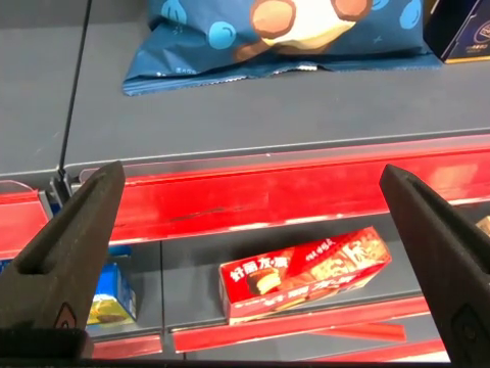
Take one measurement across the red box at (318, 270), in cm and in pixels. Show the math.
Physical size ≈ 23.7 cm
Opposite edges: (226, 294), (388, 253)
Apparent size = sqrt((388 - 226)^2 + (294 - 253)^2) = 167 px
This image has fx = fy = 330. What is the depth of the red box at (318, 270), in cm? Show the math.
Distance from the camera = focal length * physical size / apparent size = 330 * 23.7 / 167 = 46.8 cm
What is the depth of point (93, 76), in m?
0.21
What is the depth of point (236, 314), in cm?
46.4
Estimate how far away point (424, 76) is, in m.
0.22
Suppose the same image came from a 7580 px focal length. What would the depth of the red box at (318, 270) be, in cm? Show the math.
Distance from the camera = focal length * physical size / apparent size = 7580 * 23.7 / 167 = 1075.7 cm
